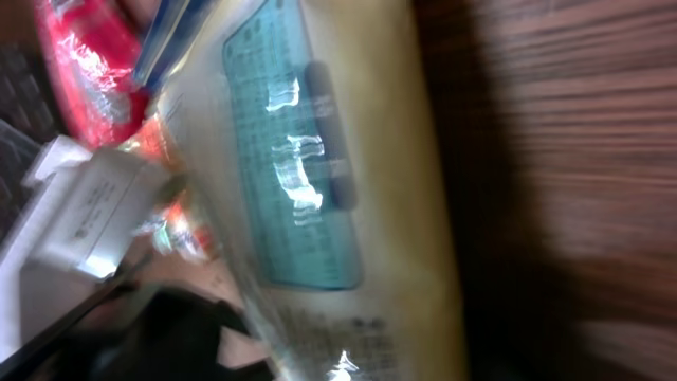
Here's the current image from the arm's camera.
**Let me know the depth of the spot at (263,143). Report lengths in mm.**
71mm

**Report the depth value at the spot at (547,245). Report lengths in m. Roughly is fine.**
0.07m

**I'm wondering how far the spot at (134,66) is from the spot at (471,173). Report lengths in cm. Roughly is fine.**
18cm

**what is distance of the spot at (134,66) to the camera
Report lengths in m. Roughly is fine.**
0.18m

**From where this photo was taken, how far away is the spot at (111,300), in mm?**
142mm

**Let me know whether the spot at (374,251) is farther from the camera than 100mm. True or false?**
False

